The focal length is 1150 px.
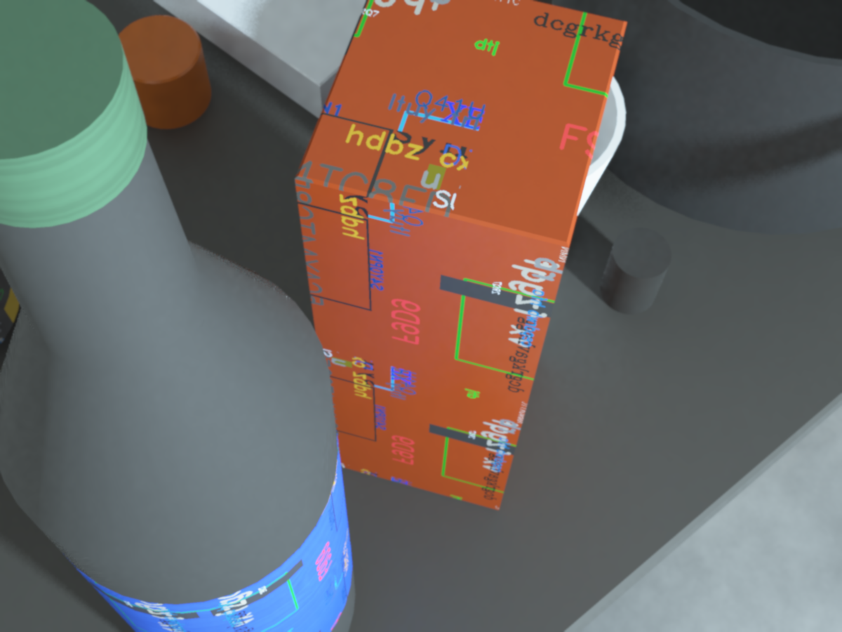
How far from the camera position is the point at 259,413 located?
23.4 centimetres

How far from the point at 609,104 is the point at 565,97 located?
0.166 meters

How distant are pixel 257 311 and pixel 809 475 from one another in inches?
43.00

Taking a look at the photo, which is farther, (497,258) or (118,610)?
(118,610)

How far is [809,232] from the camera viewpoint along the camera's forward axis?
0.501 m

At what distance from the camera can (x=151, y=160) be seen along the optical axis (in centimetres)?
18.0

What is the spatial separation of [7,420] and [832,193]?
354 mm

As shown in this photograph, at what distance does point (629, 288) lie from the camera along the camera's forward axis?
0.463 m

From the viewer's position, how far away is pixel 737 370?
1.547 feet

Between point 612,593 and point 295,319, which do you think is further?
point 612,593

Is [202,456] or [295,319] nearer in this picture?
[202,456]

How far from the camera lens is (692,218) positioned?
1.655ft

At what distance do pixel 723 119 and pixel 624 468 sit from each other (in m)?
0.140

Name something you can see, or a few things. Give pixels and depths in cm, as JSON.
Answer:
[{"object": "cylinder", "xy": [167, 70], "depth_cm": 49.3}, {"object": "bottle", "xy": [152, 366], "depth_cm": 20.9}]

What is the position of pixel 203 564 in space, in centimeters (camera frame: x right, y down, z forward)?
(-4.7, 5.4, 24.9)

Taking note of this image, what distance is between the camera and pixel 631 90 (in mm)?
463

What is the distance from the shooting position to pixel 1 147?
0.152 metres

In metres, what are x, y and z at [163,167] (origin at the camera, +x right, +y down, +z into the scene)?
(-0.115, -0.066, 0.511)
